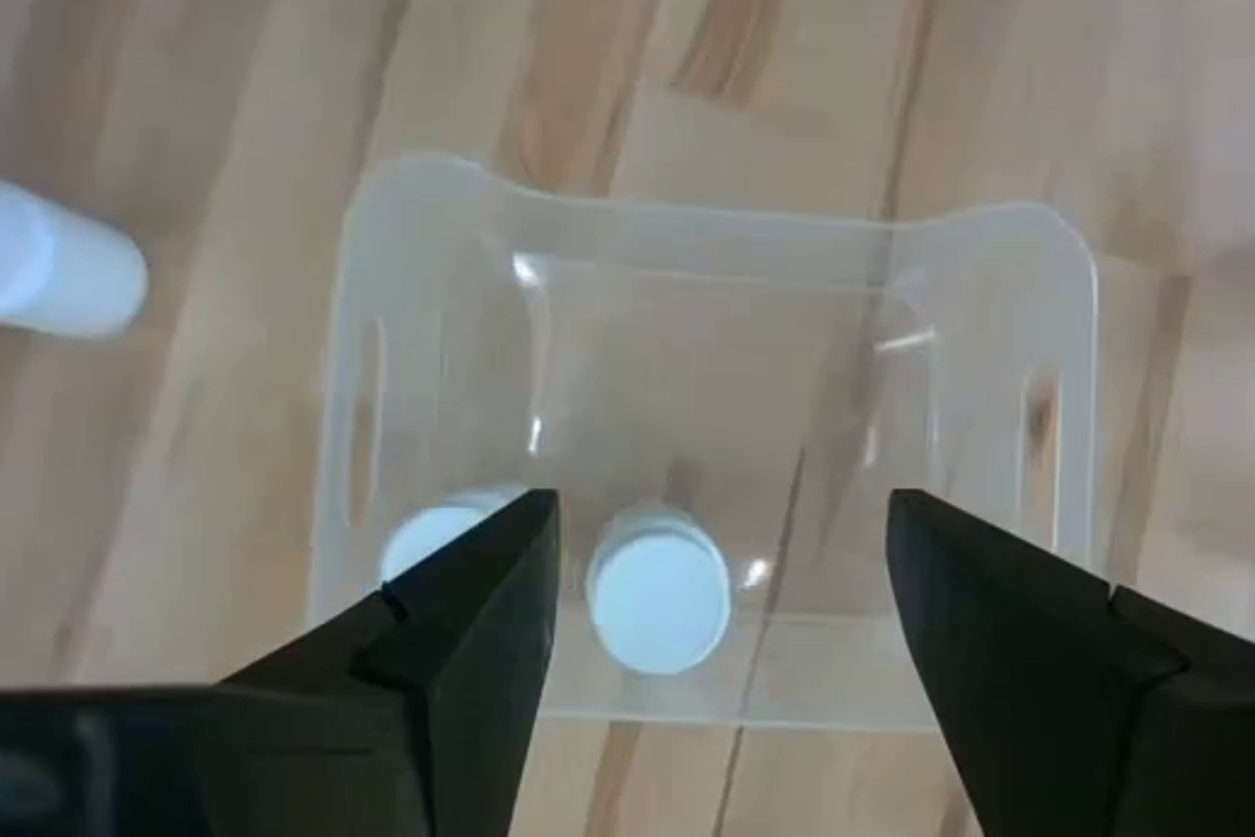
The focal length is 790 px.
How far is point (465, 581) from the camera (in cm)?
7.6
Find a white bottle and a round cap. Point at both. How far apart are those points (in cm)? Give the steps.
White bottle: pixel (8, 260), depth ≈ 21.1 cm
Round cap: pixel (658, 584), depth ≈ 20.1 cm
Offset in the image plane ≈ 19.6 cm
Depth offset = 21.1 - 20.1 = 1.0 cm
Straight-line distance = √(offset in the image plane² + depth offset²) = √(19.6² + 1.0²) = 19.6 cm
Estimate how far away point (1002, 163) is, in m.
0.296
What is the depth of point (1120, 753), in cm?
6.3
